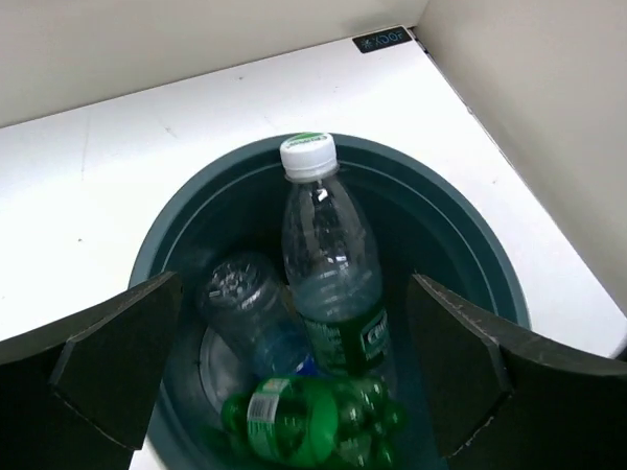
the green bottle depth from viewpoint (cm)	23.2
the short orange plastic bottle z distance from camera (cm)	Not visible
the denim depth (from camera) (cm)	No denim in this image
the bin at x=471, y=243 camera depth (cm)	29.2
